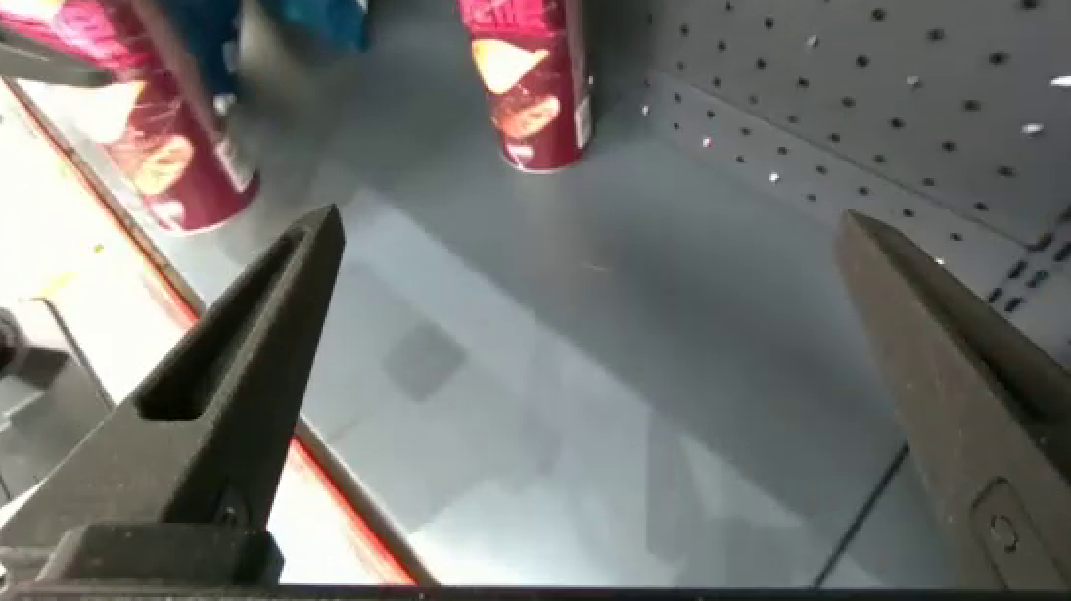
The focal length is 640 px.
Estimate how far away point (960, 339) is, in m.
0.088
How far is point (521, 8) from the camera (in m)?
0.329
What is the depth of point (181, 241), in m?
0.438
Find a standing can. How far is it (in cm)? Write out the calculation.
Position in the image: (519, 24)
Opposite edges: (469, 38), (582, 22)
Size in the image = √((582 − 469)² + (38 − 22)²) = 114 px
Real size ≈ 6.3 cm
Distance = focal length × real size / size in the image = 640 × 6.3 / 114 = 35.4 cm
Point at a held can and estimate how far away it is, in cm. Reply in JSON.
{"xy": [100, 55], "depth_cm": 27.7}
